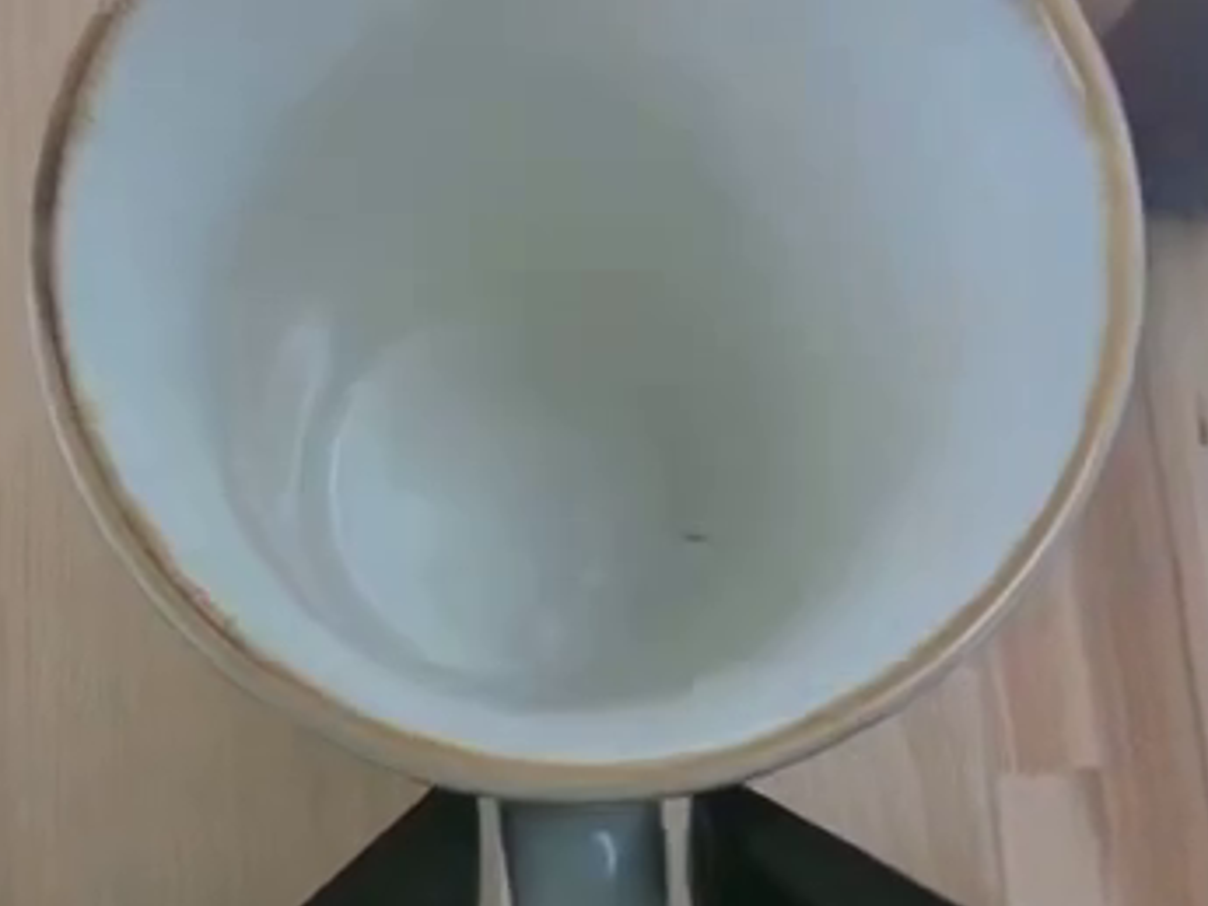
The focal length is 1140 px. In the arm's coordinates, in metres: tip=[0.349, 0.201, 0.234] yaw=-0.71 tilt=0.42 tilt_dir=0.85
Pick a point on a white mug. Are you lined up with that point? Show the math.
White mug: pixel (589, 302)
Where the gripper would land: (584, 817)
Offset right in the picture ≈ 0.001 m
Offset up in the picture ≈ 0.052 m
Picture right, in the arm's axes = (cos(yaw), sin(yaw)) = (cos(-0.71), sin(-0.71)) = (0.758, -0.652)
Picture up, in the arm's axes = (-sin(yaw), cos(yaw)) = (0.652, 0.758)
Move = offset right × picture right + offset up × picture up = 0.001 × (0.758, -0.652) + 0.052 × (0.652, 0.758) = (0.035, 0.039) m
Target = tip + move = (0.349, 0.201) + (0.035, 0.039) = (0.384, 0.240) m
Length of the move = √(0.035² + 0.039²) = 0.052 m
Lined up (within 0.02 m)? 0.052 ≥ 0.02, so no
